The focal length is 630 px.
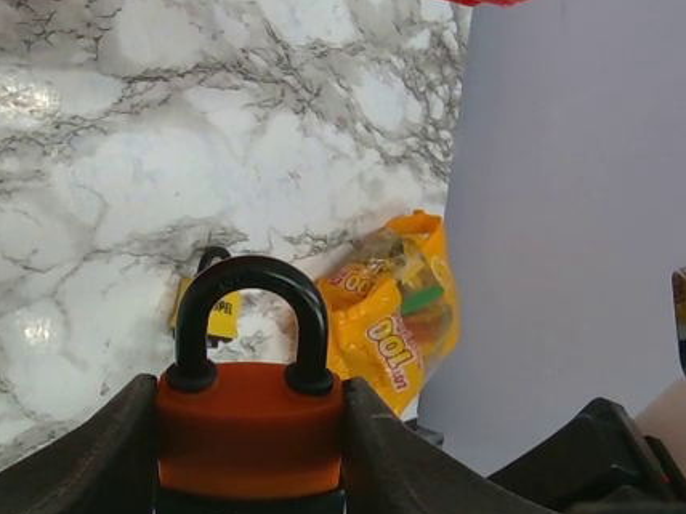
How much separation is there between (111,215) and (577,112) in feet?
1.60

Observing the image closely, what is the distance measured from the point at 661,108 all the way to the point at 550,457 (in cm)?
53.6

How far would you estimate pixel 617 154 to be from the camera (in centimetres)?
64.3

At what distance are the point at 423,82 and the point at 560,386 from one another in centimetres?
34.6

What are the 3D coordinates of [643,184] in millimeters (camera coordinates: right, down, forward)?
(283, -67, 630)

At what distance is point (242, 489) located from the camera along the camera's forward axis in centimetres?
12.7

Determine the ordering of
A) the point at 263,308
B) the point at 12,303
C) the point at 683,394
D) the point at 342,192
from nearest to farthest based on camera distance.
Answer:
the point at 683,394, the point at 12,303, the point at 263,308, the point at 342,192

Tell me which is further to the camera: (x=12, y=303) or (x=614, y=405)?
(x=12, y=303)

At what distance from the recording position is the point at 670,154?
0.62 meters

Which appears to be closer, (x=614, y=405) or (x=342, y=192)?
(x=614, y=405)

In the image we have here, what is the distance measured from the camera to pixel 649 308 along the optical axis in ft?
2.06

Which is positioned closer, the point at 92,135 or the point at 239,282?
the point at 239,282

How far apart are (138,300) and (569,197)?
46.0 cm

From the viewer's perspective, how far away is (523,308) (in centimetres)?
70.3

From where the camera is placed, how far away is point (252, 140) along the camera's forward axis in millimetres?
464

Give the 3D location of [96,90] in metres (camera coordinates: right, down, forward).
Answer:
(-0.143, -0.097, 0.360)

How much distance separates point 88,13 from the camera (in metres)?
0.35

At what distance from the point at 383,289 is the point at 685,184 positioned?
30.4 centimetres

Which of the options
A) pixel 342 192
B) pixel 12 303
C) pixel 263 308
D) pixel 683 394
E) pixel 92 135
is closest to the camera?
pixel 683 394

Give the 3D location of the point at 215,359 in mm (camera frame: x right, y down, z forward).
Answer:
(-97, 78, 465)

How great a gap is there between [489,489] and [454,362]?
68.8cm

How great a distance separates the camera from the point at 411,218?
61.7 cm

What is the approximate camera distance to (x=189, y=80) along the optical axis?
412mm
